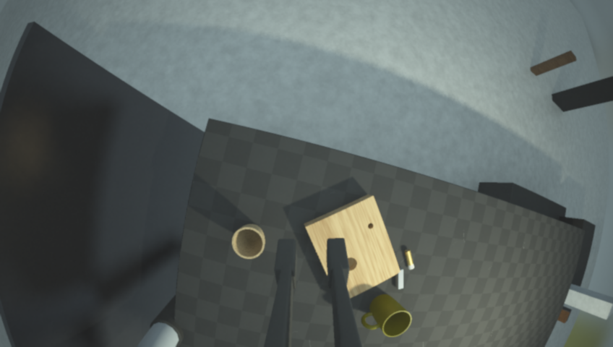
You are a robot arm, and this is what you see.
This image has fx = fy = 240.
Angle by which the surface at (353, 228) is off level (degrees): 0
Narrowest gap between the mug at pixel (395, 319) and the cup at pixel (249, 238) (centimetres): 28.2
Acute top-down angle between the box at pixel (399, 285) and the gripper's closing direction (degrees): 84
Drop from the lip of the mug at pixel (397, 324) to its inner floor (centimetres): 8.7
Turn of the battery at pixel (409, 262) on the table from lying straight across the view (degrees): 70
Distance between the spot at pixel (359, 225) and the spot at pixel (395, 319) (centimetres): 26.2
